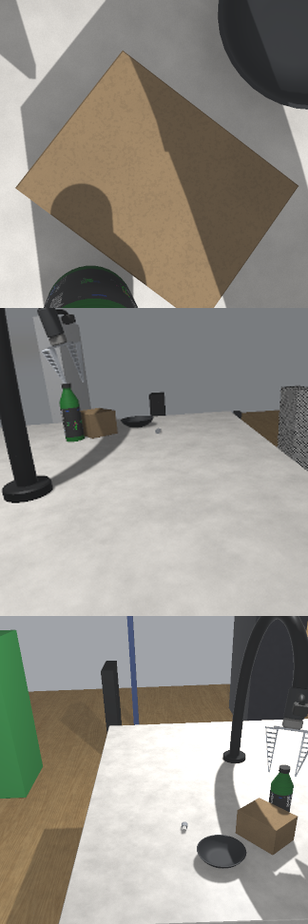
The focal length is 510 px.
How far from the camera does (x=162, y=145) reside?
287 mm

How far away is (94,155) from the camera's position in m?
0.28

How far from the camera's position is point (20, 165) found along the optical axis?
35.5 centimetres

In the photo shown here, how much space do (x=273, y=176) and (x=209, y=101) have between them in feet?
0.33

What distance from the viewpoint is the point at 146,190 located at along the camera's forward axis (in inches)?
11.17

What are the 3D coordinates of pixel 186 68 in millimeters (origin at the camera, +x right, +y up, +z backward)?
(23, 62, -376)

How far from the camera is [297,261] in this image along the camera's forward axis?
0.38 meters

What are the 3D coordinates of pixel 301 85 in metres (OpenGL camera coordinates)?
(0.108, 0.050, -0.377)

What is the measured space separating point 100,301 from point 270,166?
0.12 m

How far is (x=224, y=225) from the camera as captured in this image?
0.946ft

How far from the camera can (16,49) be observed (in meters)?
0.36

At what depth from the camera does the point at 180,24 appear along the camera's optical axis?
377mm

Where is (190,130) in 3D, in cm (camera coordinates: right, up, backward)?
(2.0, 1.3, -29.0)

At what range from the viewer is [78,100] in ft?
1.19

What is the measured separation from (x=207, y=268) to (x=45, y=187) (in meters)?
0.10
